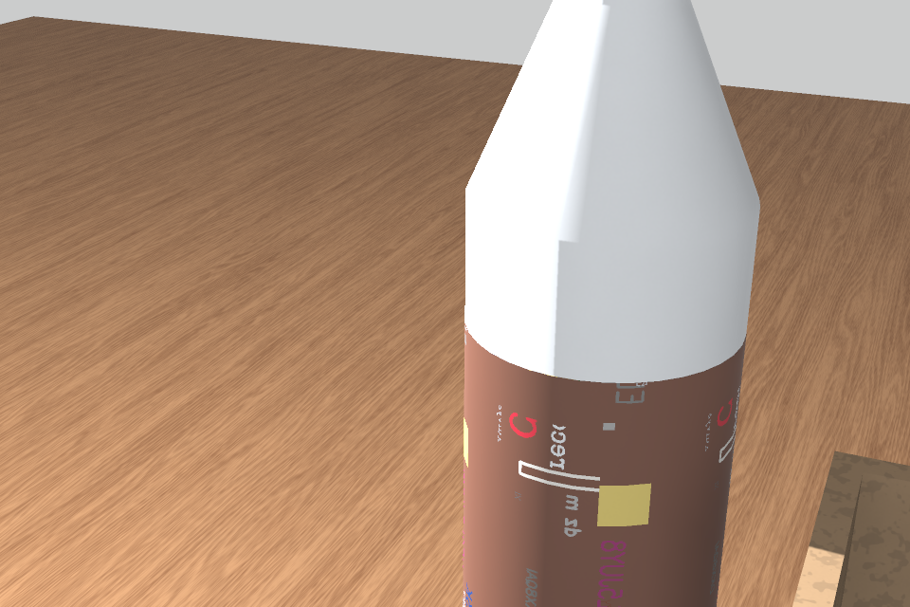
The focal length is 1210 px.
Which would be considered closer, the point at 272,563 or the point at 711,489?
the point at 711,489

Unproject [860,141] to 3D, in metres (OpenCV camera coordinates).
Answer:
(1.335, -0.532, 3.988)

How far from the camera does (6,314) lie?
8.880 feet

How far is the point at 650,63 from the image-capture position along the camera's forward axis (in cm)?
28.1

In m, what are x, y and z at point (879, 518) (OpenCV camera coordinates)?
(0.112, 0.056, 0.318)

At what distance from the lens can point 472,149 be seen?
3.90 metres

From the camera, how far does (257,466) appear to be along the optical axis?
212.1 cm

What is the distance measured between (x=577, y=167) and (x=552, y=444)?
0.07 metres

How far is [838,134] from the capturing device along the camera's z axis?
4071mm

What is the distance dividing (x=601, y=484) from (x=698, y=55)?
10.9 centimetres

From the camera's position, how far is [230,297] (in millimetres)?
2798

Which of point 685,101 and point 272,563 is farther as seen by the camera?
point 272,563

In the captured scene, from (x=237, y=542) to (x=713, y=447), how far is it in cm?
168.3

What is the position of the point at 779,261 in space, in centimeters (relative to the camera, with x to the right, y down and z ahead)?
(80.8, -10.5, 301.4)

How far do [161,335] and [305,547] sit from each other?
0.87m

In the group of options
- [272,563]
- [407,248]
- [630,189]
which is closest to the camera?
[630,189]

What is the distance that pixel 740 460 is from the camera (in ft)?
7.03

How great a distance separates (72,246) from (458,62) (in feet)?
7.75

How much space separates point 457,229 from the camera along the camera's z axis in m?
3.22

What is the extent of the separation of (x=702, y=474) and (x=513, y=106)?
0.11 metres

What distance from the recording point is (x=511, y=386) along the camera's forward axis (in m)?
0.31

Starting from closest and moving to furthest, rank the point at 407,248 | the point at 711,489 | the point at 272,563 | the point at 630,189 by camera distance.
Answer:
the point at 630,189
the point at 711,489
the point at 272,563
the point at 407,248
